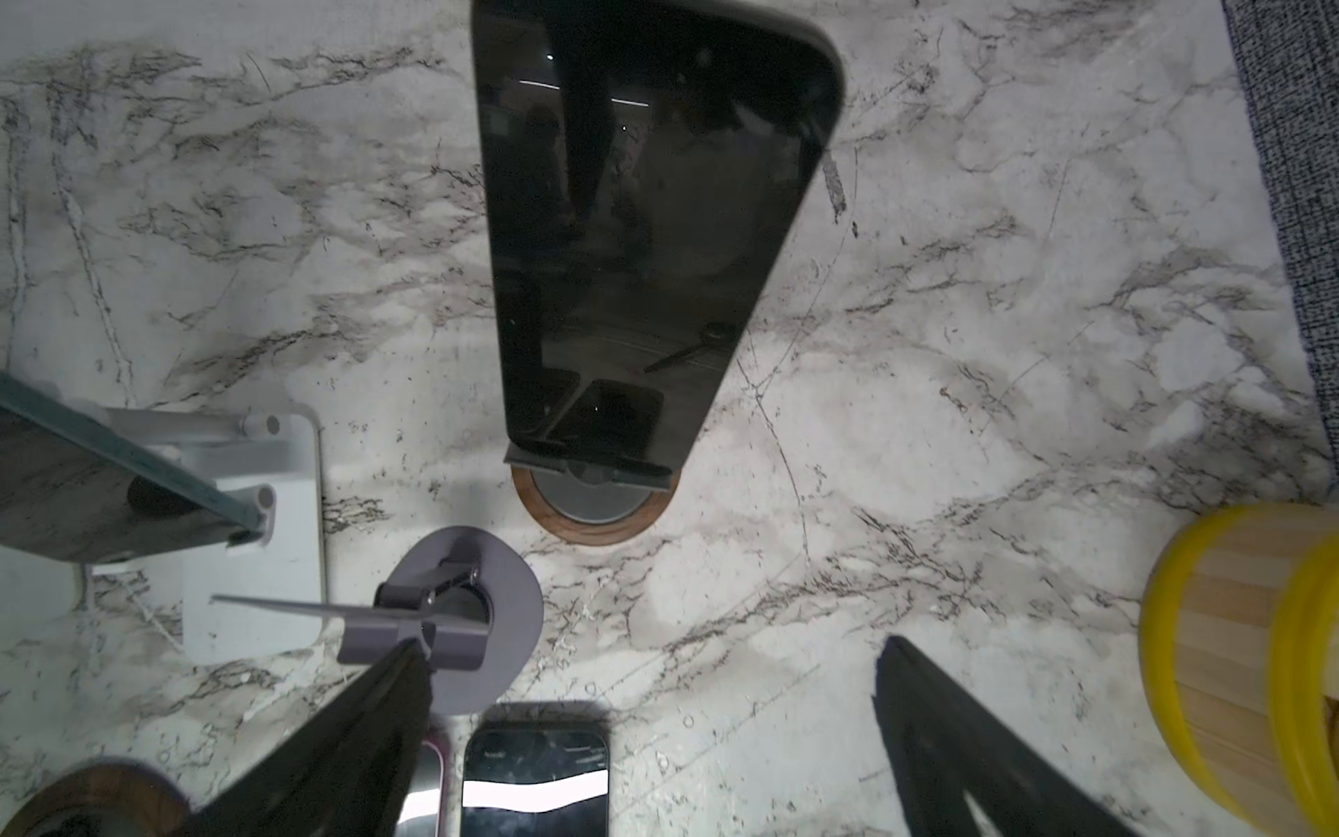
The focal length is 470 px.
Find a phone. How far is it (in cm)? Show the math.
Pixel: (537, 771)
Edges: (463, 780), (608, 780)
Apparent size = 608 − 463 = 145 px
True size ≈ 7.2 cm
Depth = focal length × true size ÷ apparent size = 470 × 7.2 ÷ 145 = 23.3 cm
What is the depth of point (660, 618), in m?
0.253
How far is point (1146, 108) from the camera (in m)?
0.313
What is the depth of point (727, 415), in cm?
27.0
